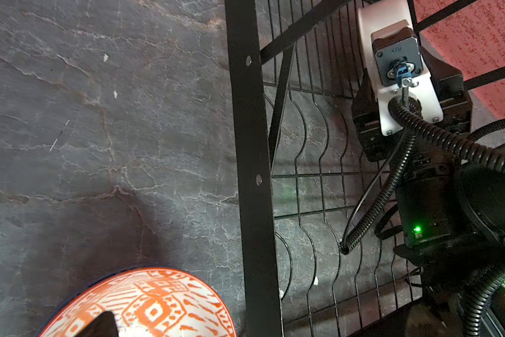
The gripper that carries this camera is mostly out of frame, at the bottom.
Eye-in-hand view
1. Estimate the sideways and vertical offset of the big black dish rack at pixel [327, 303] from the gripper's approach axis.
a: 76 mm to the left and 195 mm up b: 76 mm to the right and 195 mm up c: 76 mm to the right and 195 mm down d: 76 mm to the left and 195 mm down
c: 76 mm to the right and 195 mm down
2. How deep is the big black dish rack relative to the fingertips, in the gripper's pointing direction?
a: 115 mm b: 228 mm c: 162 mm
c: 162 mm
